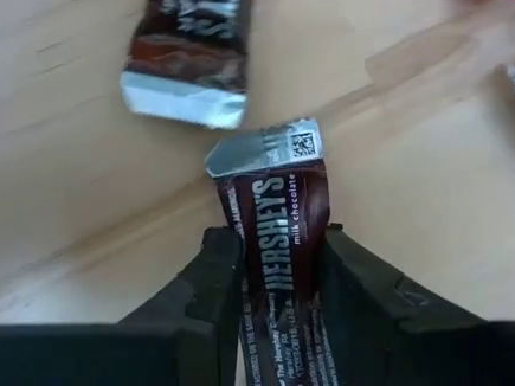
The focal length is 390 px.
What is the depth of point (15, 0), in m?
0.091
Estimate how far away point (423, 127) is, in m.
0.098
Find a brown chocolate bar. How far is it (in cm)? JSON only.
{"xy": [185, 74], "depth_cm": 8.8}
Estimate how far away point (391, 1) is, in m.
0.093
